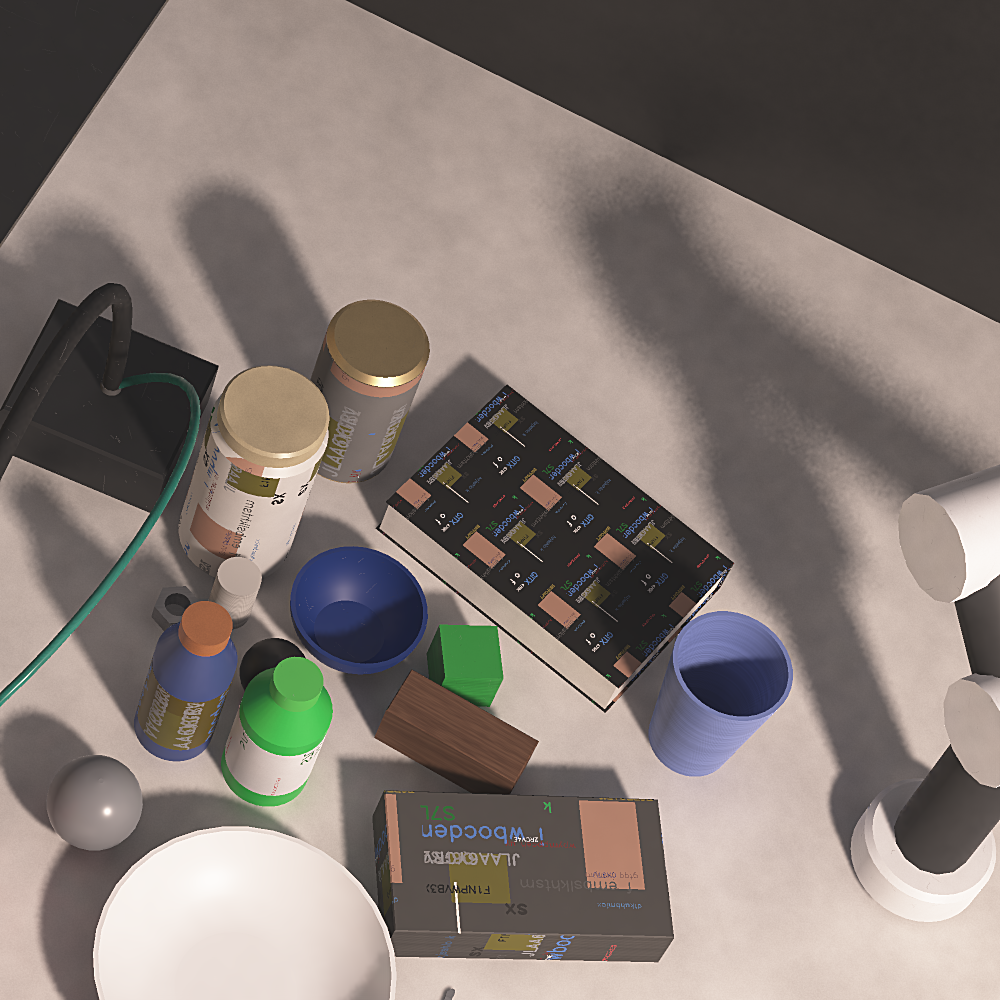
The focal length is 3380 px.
I'd like the distance from the camera to the nut at x=169, y=598.
A: 3.40 m
B: 1.31 m
C: 2.11 m
C
I'd like the distance from the camera to the cylinder at x=236, y=588.
A: 4.17 m
B: 2.08 m
B
I'd like the distance from the camera to the can at x=368, y=385.
A: 3.62 m
B: 1.22 m
C: 0.70 m
D: 2.10 m
D
I'd like the distance from the camera to the ball at x=94, y=802.
A: 0.42 m
B: 1.97 m
C: 1.18 m
D: 0.70 m
B
I'd like the distance from the camera to the spot at pixel x=761, y=218.
A: 6.94 m
B: 2.40 m
C: 4.08 m
D: 1.41 m
B
I'd like the distance from the camera to the spot at pixel x=149, y=712.
A: 0.87 m
B: 1.33 m
C: 2.03 m
C
the spot at pixel x=164, y=446 further than 4 m from cam
A: Yes
B: No
B
